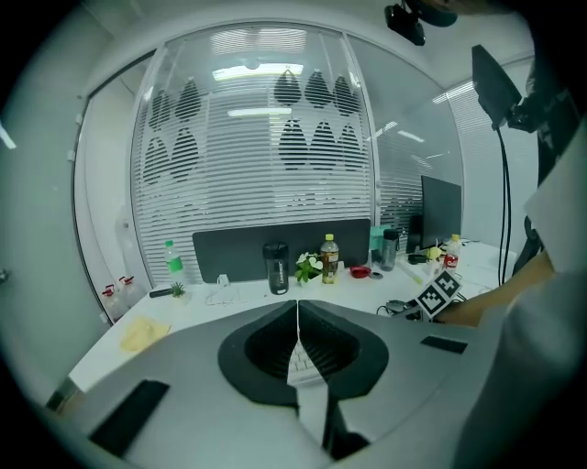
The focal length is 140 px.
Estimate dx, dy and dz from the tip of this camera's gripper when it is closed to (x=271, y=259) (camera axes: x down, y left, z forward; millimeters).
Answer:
(34, 82, 342)

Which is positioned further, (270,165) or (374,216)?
(374,216)

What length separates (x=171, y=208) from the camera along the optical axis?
506 mm

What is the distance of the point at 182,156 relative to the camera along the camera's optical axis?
0.483m

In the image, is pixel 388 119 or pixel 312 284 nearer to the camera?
pixel 312 284

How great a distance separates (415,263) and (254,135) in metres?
0.974

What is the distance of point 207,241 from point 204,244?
0.018 m

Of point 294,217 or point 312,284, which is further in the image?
point 294,217

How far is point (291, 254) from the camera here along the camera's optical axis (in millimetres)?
566

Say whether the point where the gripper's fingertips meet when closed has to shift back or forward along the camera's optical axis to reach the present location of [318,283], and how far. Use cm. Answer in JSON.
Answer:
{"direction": "forward", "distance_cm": 40.0}

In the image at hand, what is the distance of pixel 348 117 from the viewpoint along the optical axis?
22.13 inches

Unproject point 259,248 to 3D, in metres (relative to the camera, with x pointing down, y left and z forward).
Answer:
(0.061, 0.141, 0.543)

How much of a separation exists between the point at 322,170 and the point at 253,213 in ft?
1.200

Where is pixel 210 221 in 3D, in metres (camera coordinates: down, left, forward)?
(-0.054, 0.364, 0.547)

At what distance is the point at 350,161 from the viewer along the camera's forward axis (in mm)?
605

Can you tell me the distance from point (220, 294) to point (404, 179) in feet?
3.620

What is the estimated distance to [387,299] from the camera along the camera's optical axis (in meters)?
0.402

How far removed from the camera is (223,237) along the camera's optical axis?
0.511 meters

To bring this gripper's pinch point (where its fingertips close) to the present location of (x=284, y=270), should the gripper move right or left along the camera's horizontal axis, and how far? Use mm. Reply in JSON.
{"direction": "left", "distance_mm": 41}

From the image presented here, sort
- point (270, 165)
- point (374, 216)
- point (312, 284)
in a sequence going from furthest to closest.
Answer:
point (374, 216) > point (270, 165) > point (312, 284)

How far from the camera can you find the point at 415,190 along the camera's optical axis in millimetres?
678

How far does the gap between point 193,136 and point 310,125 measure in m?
0.546

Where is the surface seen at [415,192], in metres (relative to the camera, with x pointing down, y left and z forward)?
(-0.256, -0.752, 0.682)

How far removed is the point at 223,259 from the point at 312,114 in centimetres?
78.3

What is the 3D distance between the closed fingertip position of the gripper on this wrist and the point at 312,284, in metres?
0.415

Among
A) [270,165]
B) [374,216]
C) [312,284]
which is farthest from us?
[374,216]

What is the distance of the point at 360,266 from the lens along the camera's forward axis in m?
0.632
